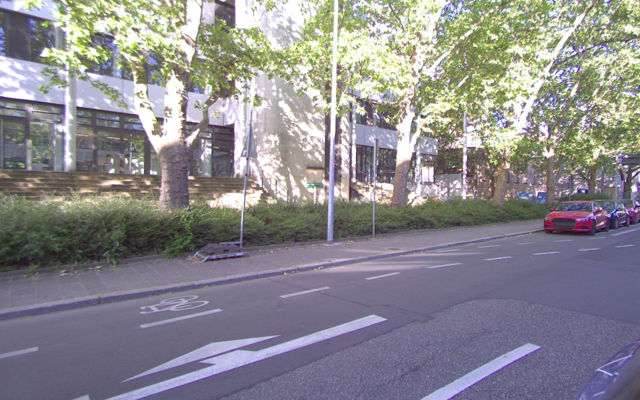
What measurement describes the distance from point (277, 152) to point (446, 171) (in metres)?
33.3

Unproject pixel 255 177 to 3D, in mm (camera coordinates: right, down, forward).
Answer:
(-3498, -1167, 19228)

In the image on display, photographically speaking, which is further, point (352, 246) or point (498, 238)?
point (498, 238)

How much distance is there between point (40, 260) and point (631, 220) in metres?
25.4

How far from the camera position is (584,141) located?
25.4m

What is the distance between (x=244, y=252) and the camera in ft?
27.2

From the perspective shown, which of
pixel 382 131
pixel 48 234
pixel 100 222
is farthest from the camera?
pixel 382 131

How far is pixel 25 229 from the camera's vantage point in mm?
6374

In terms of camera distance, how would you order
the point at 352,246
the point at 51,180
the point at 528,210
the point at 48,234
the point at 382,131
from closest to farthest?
the point at 48,234, the point at 352,246, the point at 51,180, the point at 528,210, the point at 382,131

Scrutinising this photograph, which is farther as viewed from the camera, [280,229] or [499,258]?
[280,229]

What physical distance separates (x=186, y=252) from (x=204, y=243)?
2.01 ft

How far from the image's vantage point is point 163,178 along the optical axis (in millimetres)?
8488

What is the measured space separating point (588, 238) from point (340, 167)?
12838 millimetres

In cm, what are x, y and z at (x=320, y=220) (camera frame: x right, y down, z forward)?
(1, 63, 1115)

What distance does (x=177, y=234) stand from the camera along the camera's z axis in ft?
25.9

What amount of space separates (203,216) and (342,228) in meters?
4.66

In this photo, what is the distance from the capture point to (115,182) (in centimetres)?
1428

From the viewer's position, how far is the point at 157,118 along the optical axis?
881cm

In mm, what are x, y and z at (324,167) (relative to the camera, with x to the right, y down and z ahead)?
(245, -1858, 20785)

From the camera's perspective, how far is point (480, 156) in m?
48.5

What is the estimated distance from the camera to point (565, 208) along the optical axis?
1669 cm

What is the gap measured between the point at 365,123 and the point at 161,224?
24824 mm

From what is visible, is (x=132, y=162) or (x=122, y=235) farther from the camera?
(x=132, y=162)
